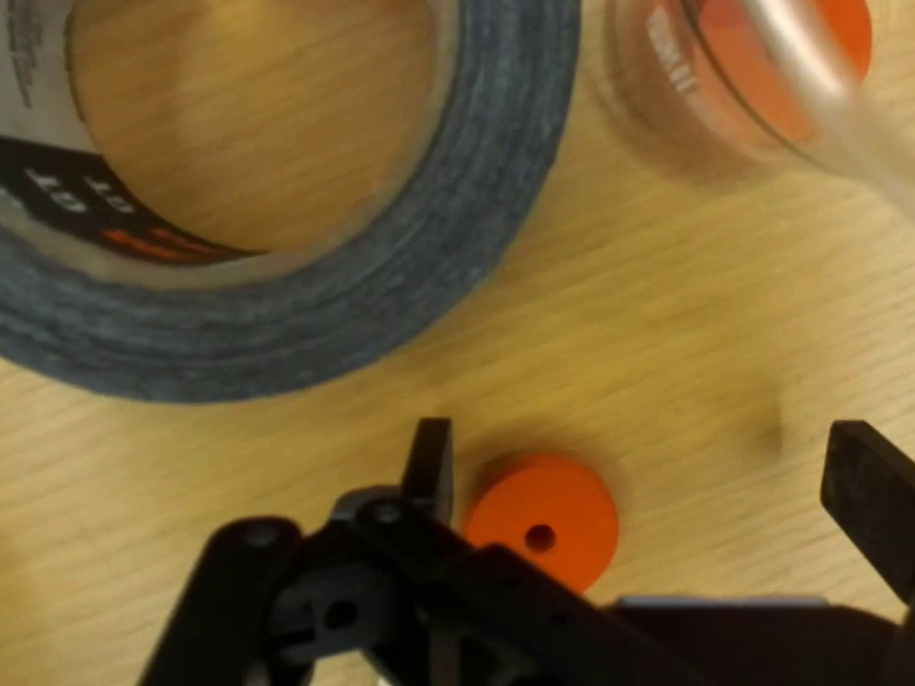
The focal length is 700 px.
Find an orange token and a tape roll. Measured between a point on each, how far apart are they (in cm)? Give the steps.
Orange token: at (541, 513), depth ≈ 16.3 cm
Tape roll: at (254, 339), depth ≈ 11.2 cm
Offset across the image ≈ 6.3 cm
Depth offset = 16.3 − 11.2 = 5.1 cm
Total distance = √(offset across the image² + depth offset²) = √(6.3² + 5.1²) = 8.1 cm
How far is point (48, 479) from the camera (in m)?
0.161
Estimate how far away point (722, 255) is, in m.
0.163
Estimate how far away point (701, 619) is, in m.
0.093
